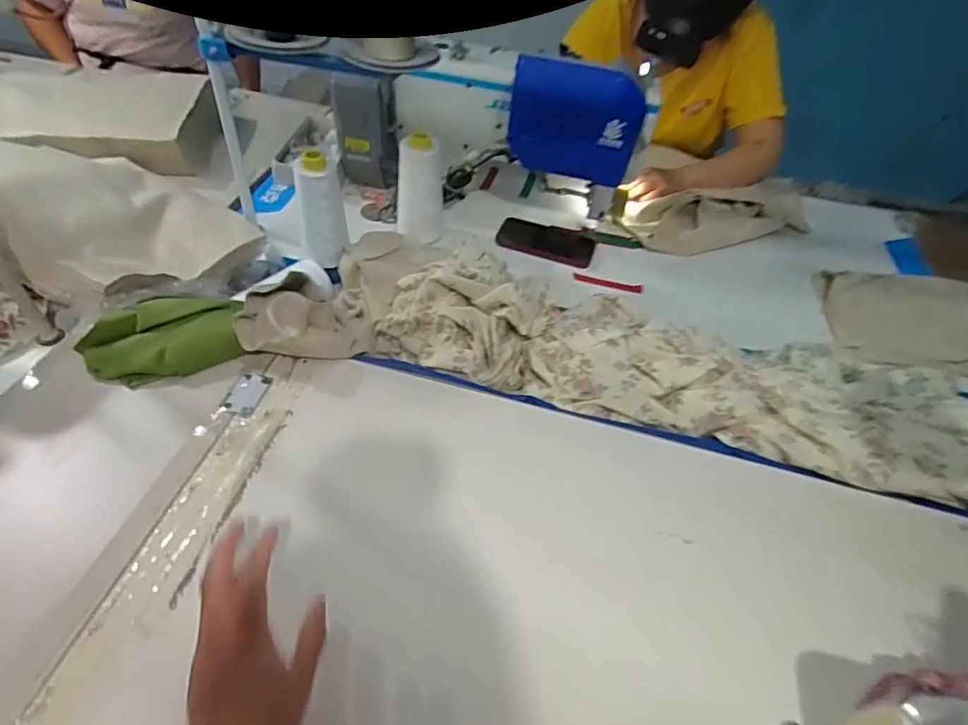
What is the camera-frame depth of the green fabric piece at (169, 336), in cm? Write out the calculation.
Edge pixels: (75, 344), (241, 308)
Physical span parallel to the image plane ≈ 20.0 cm
Span in the image = √((241 − 75)² + (344 − 308)²) = 170 px
Focal length ≈ 550 px
Distance = focal length × physical span / span in the image = 550 × 20.0 / 170 = 64.7 cm
